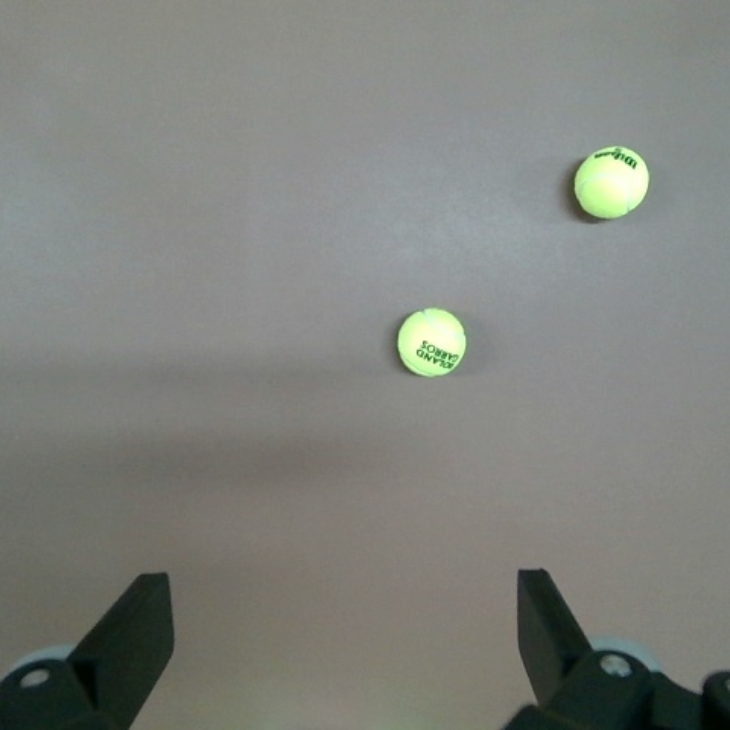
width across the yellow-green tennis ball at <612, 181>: 2.7 inches
